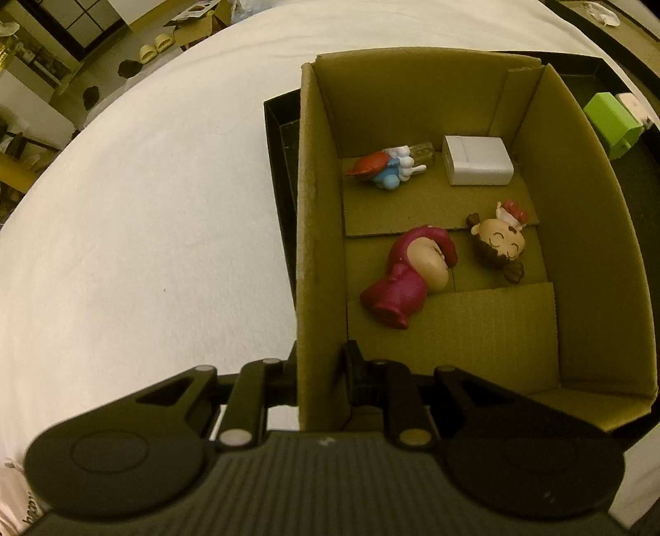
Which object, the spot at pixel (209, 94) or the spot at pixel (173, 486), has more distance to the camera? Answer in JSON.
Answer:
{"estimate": "spot at pixel (209, 94)"}
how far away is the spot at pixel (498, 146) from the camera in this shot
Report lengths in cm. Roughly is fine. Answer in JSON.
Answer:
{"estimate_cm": 18}
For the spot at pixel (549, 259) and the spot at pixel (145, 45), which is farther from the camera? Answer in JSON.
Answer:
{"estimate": "spot at pixel (145, 45)"}
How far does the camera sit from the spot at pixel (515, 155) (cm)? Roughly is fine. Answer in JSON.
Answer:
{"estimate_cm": 19}
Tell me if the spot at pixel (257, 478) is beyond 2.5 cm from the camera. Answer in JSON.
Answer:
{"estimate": true}
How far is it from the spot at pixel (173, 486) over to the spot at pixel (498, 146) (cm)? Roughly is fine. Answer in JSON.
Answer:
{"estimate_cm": 24}
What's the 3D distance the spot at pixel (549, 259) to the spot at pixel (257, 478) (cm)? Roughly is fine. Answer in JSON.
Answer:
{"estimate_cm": 21}
